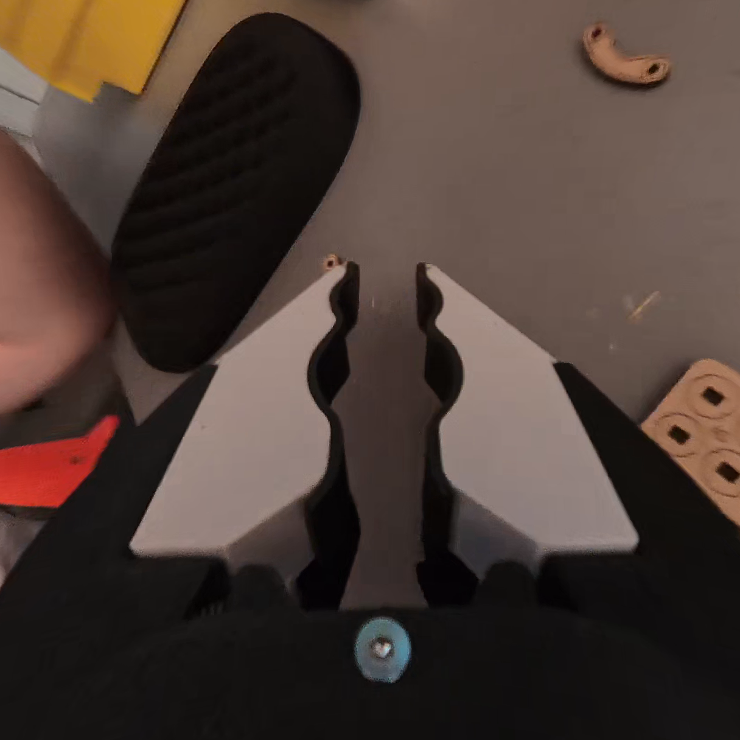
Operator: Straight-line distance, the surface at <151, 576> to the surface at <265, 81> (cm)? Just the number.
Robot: 22.0
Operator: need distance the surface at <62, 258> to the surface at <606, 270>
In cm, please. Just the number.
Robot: 26.3
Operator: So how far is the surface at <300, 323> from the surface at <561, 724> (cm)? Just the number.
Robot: 7.9
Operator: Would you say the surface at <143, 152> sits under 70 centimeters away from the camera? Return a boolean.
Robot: true
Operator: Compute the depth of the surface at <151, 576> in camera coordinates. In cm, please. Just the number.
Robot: 6.6
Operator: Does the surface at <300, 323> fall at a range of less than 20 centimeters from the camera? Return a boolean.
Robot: true
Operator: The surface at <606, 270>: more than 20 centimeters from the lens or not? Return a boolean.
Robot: false
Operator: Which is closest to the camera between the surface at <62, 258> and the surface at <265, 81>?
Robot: surface at <265, 81>
